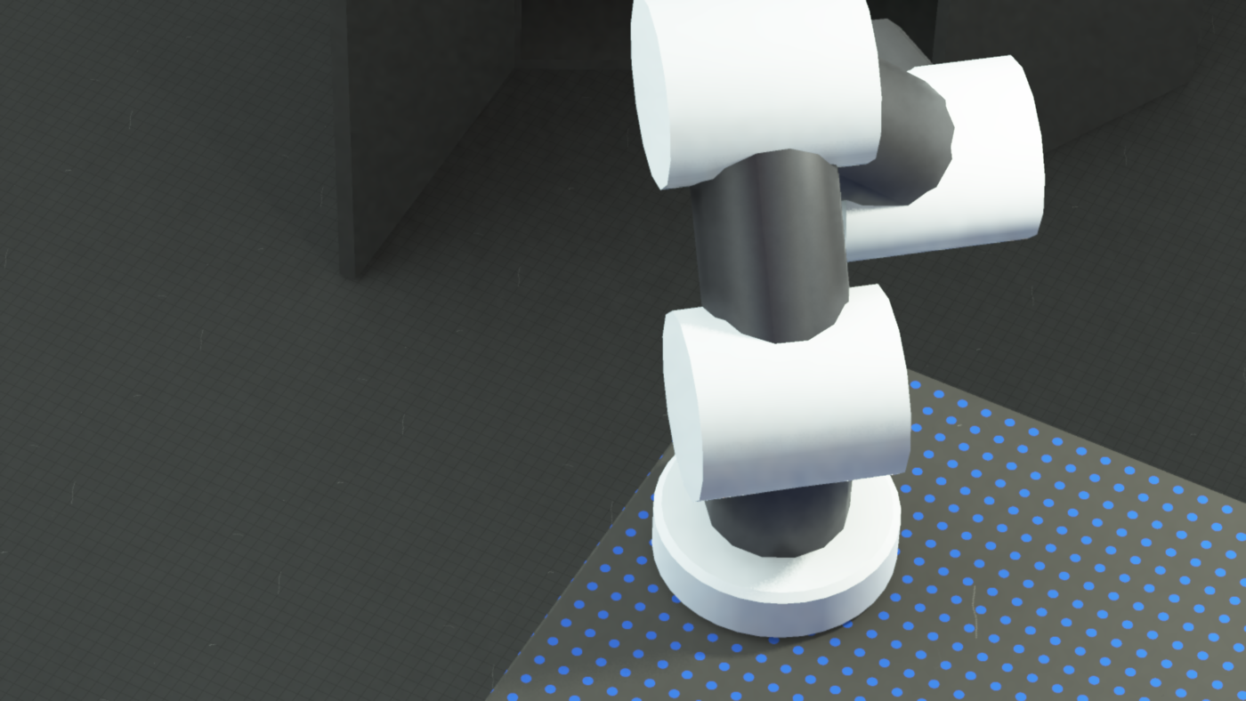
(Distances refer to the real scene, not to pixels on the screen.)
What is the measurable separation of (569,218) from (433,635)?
0.440m

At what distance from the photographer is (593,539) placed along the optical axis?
326.8 centimetres

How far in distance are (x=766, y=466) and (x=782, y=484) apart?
0.022 m

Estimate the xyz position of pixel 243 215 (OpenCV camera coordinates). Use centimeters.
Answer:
(-30.1, -10.7, 349.2)

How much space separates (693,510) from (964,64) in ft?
0.904

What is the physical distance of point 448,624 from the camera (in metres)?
3.210

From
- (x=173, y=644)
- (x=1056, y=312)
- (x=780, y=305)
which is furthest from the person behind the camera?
(x=1056, y=312)

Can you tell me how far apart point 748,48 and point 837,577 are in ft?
0.938

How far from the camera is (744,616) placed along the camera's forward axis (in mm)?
2249

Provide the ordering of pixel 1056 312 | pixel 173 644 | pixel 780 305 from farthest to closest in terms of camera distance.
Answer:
pixel 1056 312
pixel 173 644
pixel 780 305

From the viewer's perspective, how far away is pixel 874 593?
7.447ft

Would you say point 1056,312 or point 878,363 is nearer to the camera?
point 878,363

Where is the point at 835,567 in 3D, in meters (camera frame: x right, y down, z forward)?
(0.108, 0.111, 2.250)

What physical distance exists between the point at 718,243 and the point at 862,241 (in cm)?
13.6

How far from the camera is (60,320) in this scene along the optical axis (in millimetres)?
3410

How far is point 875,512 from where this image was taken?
7.467ft

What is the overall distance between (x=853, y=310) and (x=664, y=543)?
16.8 cm

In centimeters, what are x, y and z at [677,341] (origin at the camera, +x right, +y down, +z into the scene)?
(2.7, -0.5, 219.8)

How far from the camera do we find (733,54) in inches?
84.29

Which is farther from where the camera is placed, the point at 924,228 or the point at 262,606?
the point at 262,606

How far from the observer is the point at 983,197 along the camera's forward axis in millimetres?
2286

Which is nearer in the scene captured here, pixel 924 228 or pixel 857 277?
pixel 924 228

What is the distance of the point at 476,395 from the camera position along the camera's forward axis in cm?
336.5
